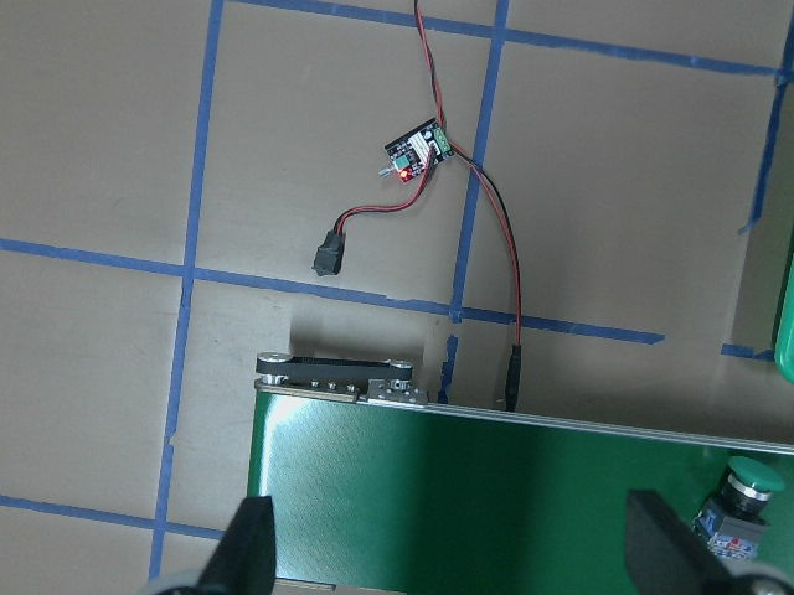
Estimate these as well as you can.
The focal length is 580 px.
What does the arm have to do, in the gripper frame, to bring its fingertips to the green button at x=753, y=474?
0.248 m right / 0.102 m down / 0.258 m forward
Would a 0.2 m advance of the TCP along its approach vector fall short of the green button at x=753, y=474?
yes
